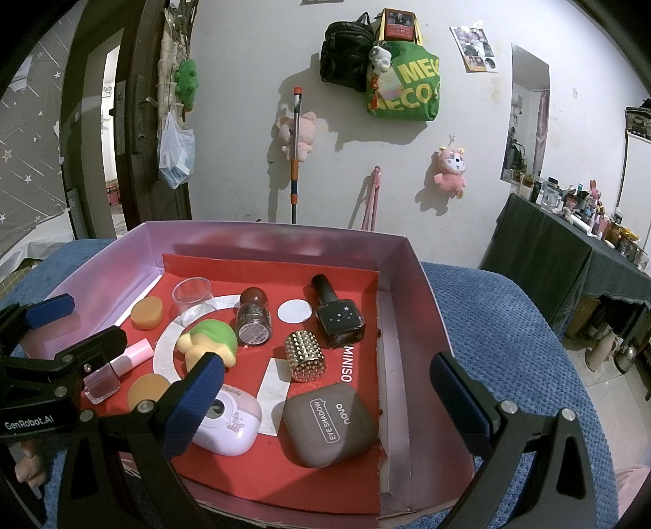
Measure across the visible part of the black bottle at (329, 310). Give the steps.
True span: about 3.3 cm
Edge pixels: (316, 315), (354, 302)
Span in the image = sqrt((354 - 316)^2 + (315 - 302)^2) = 40 px
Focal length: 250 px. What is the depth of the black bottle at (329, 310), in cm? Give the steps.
Depth = focal length * true span / span in the image = 250 * 3.3 / 40 = 20.6 cm
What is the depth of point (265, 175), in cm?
119.7
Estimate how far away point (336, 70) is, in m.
0.76
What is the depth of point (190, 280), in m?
0.21
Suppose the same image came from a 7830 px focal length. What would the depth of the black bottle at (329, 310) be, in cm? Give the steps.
Depth = focal length * true span / span in the image = 7830 * 3.3 / 40 = 646.0 cm
